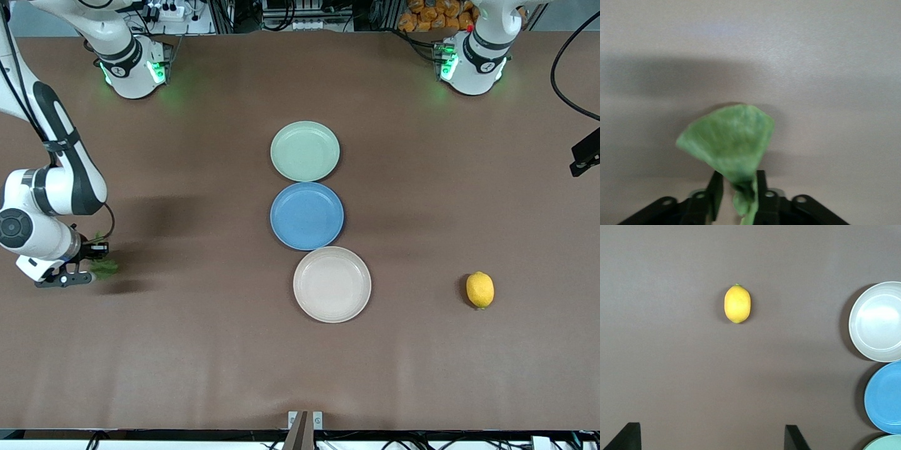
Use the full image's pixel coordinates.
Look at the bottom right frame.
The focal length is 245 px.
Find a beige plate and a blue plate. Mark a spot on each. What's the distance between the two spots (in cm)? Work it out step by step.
Beige plate: at (888, 321), depth ~ 60.7 cm
Blue plate: at (898, 396), depth ~ 63.1 cm
Gap across the image ~ 19.7 cm
Depth gap = 63.1 - 60.7 = 2.4 cm
Distance = sqrt(gap across the image**2 + depth gap**2) = sqrt(19.7**2 + 2.4**2) = 19.8 cm
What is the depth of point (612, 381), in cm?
63.3
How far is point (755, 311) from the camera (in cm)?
61.1
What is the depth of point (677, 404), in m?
0.641
